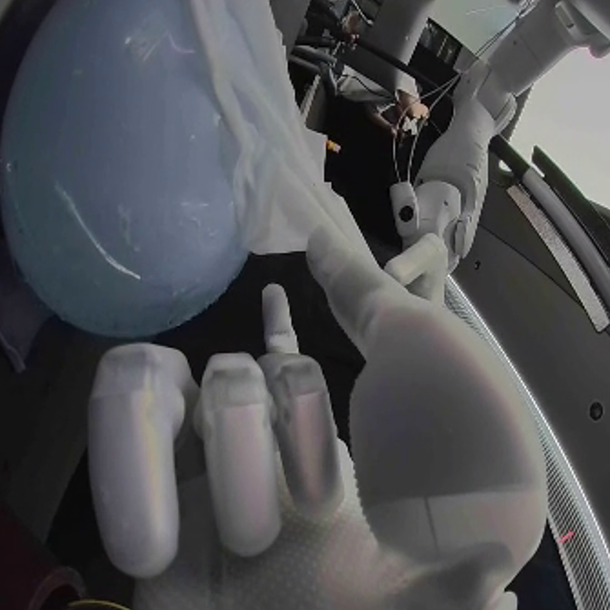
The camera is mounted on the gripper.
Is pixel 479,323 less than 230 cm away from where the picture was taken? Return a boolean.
True

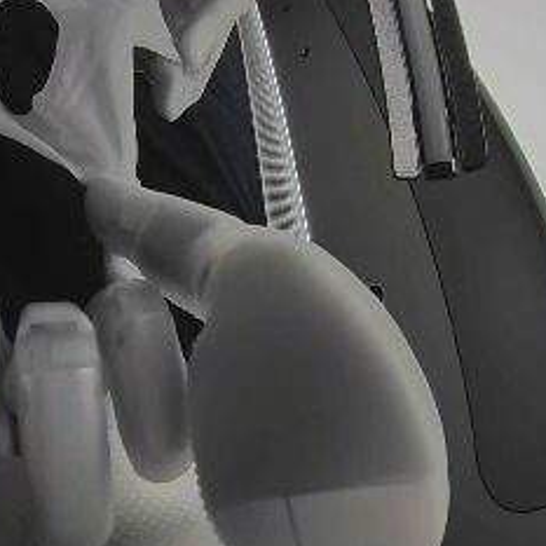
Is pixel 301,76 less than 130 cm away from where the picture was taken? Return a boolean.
False

